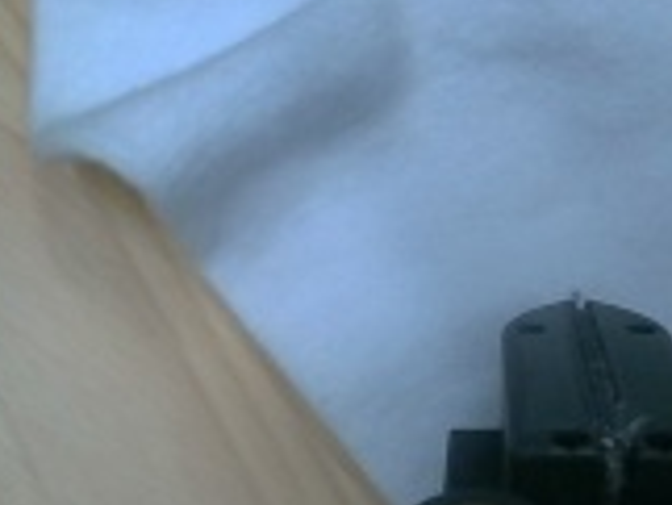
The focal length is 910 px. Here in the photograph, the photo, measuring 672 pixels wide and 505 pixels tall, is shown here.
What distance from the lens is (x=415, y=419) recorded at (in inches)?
3.89

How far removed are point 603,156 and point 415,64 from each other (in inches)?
1.08

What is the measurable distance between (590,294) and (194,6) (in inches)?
2.52

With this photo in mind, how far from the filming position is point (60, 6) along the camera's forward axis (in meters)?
0.127

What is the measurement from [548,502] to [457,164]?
56 millimetres

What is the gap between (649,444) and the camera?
7.4 centimetres

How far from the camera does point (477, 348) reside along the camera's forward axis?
94mm

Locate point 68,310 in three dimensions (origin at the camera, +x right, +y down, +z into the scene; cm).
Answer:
(-3.2, 0.7, 11.7)

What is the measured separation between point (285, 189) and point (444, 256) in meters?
0.023

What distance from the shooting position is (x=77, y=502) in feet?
0.363

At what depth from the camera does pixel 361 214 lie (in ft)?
0.389

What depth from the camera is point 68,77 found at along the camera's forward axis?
12.4 centimetres

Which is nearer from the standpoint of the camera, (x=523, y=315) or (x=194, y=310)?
(x=523, y=315)

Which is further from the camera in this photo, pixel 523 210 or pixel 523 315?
pixel 523 210

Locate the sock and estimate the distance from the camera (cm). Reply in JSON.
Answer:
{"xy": [649, 173], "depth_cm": 11.7}

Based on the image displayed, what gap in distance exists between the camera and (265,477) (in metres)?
0.110

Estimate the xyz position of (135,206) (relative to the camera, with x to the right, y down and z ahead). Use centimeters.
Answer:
(-2.4, -0.5, 12.0)
